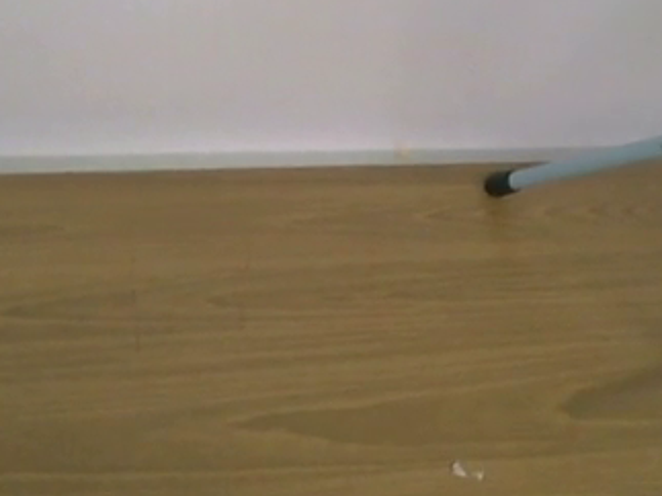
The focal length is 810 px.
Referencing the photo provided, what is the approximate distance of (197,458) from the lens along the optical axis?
42.4cm

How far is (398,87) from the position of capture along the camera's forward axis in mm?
605

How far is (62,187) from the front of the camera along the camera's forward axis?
1.813 ft

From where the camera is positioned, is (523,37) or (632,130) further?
(632,130)

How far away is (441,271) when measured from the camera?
0.549 m

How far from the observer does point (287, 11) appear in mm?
541

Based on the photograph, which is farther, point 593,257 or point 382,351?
point 593,257

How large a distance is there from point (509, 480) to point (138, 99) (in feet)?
1.153

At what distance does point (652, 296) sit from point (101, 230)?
379 mm

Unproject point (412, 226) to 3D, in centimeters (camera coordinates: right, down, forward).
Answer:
(5.8, -1.5, 57.7)

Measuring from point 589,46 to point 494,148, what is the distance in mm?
106

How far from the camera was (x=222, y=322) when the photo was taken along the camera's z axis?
490mm

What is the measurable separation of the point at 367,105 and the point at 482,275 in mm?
159

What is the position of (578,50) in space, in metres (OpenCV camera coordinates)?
(0.188, -0.150, 0.615)

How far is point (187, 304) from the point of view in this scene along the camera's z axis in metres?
0.497

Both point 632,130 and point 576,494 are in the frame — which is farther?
point 632,130

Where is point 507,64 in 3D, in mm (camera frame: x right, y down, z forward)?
(133, -139, 611)

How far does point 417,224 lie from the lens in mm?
579

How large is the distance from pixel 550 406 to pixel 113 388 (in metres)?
0.254

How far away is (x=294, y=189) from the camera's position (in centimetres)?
58.7

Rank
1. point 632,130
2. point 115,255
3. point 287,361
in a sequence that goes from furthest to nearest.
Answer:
point 632,130, point 115,255, point 287,361

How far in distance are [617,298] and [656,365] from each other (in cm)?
5.6

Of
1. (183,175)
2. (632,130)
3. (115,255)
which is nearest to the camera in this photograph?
(115,255)
